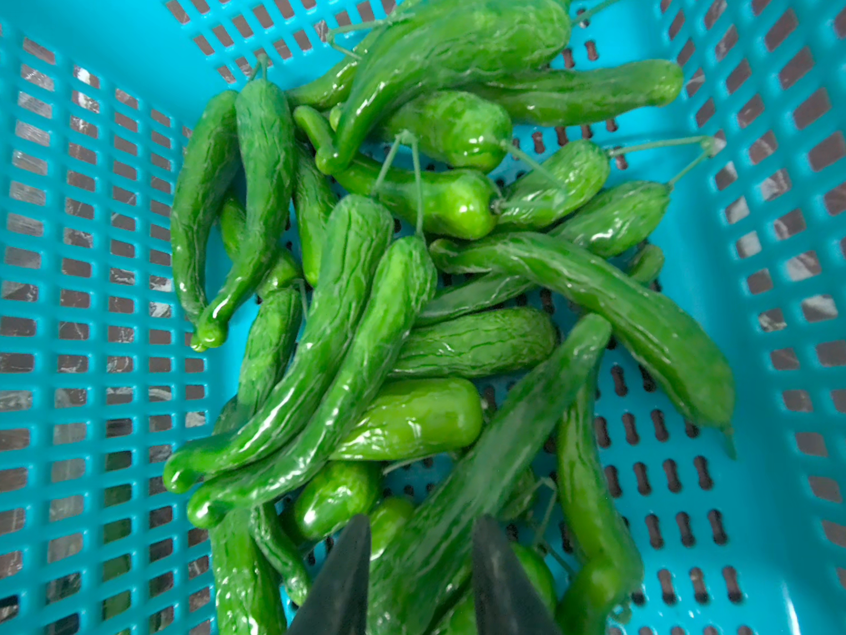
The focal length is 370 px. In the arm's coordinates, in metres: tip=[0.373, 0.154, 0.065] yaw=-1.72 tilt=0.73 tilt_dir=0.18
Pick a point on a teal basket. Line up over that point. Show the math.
Teal basket: pixel (799, 546)
Going straight down, the gripper lands at: (434, 519)
Offset right in the picture ≈ 0.102 m
Offset up in the picture ≈ -0.007 m
Picture right, in the arm's axes = (cos(yaw), sin(yaw)) = (cos(-1.72), sin(-1.72)) = (-0.149, -0.989)
Picture up, in the arm's axes = (-sin(yaw), cos(yaw)) = (0.989, -0.149)
Move = offset right * picture right + offset up * picture up = 0.102 * (-0.149, -0.989) + (-0.007) * (0.989, -0.149) = (-0.022, -0.100) m
New position = tip + move = (0.373, 0.154) + (-0.022, -0.100) = (0.351, 0.054) m
Length of the move = sqrt((-0.022)^2 + (-0.100)^2) = 0.102 m
Lined up already (within 0.02 m)? 0.102 >= 0.02, so no
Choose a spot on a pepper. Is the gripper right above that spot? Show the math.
Pepper: pixel (666, 341)
Going straight down, the gripper lands at: (434, 519)
Offset right in the picture ≈ 0.068 m
Offset up in the picture ≈ 0.048 m
Picture right, in the arm's axes = (cos(yaw), sin(yaw)) = (cos(-1.72), sin(-1.72)) = (-0.149, -0.989)
Picture up, in the arm's axes = (-sin(yaw), cos(yaw)) = (0.989, -0.149)
Move = offset right * picture right + offset up * picture up = 0.068 * (-0.149, -0.989) + 0.048 * (0.989, -0.149) = (0.037, -0.074) m
New position = tip + move = (0.373, 0.154) + (0.037, -0.074) = (0.410, 0.080) m
Length of the move = sqrt(0.037^2 + (-0.074)^2) = 0.083 m
Lined up (within 0.02 m)? 0.083 >= 0.02, so no
